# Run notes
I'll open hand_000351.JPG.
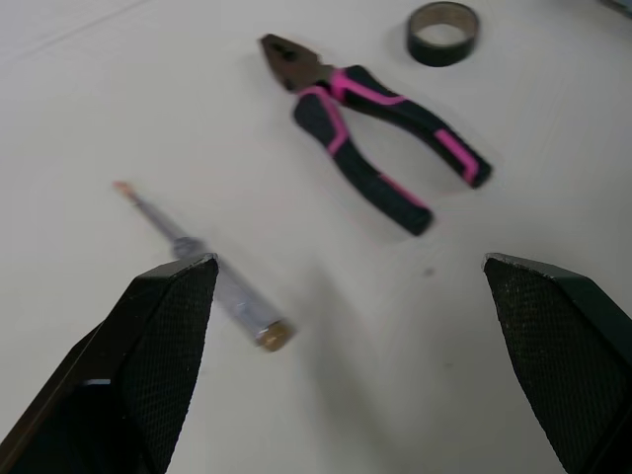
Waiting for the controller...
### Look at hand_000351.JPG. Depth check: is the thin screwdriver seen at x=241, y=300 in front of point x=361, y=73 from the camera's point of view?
yes

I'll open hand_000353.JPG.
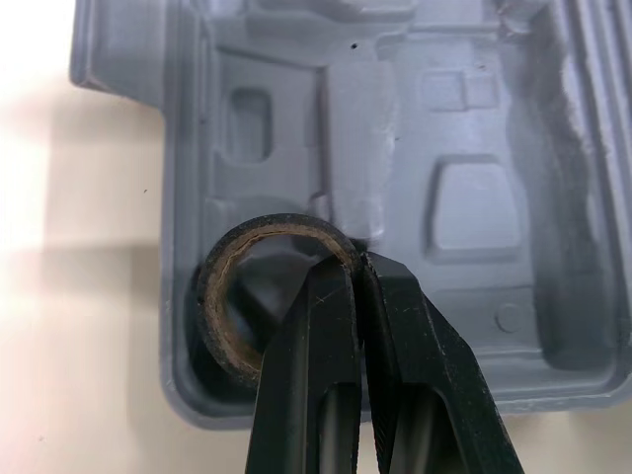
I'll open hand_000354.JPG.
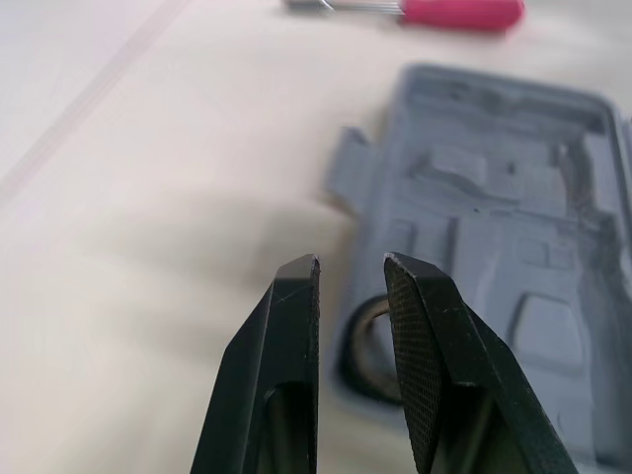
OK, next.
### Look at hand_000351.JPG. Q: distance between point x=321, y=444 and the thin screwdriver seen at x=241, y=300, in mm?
66

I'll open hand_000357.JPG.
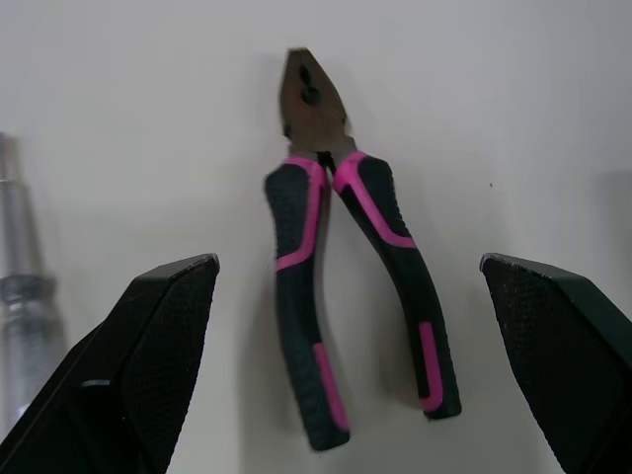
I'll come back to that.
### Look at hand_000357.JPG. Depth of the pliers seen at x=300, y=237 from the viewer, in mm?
128

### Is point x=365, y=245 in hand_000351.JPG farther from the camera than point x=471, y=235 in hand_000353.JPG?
yes

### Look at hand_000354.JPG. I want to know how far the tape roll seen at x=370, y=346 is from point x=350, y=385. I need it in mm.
21

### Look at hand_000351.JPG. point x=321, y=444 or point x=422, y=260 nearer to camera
point x=321, y=444

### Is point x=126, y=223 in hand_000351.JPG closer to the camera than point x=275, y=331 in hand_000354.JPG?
no

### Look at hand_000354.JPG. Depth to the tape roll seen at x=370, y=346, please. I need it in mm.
145

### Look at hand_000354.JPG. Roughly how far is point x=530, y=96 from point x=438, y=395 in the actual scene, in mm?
216

